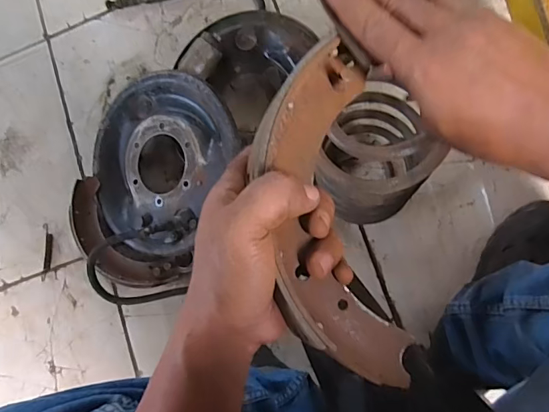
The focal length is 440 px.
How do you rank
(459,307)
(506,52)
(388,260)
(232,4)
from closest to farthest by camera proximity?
1. (506,52)
2. (459,307)
3. (388,260)
4. (232,4)

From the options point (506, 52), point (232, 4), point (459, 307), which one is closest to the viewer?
point (506, 52)

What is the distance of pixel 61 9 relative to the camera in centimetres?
78.1

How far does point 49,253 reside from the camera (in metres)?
0.731

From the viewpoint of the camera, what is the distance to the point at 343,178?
41.2 centimetres

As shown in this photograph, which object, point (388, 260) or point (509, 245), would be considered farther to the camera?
point (388, 260)

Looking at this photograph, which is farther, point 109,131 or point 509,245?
point 109,131

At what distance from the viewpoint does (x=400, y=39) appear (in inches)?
9.56

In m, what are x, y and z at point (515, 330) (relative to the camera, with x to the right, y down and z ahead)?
(0.252, 0.130, 0.454)

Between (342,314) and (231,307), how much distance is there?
0.073 m

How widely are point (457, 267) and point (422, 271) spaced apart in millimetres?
50

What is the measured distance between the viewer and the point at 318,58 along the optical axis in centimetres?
27.0

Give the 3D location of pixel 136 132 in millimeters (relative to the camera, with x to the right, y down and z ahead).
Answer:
(-216, -114, 677)

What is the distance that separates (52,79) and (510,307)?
0.783m

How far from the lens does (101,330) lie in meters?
0.703

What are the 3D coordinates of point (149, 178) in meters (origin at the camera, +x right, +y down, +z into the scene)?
(-0.200, -0.044, 0.695)

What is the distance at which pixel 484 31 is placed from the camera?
0.233m

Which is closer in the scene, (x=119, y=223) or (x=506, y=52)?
(x=506, y=52)

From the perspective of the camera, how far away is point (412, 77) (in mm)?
242

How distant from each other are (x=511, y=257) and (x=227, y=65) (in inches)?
19.27

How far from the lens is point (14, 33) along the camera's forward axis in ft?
2.592

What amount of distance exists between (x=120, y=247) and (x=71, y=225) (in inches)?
3.26

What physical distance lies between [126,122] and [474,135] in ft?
1.916
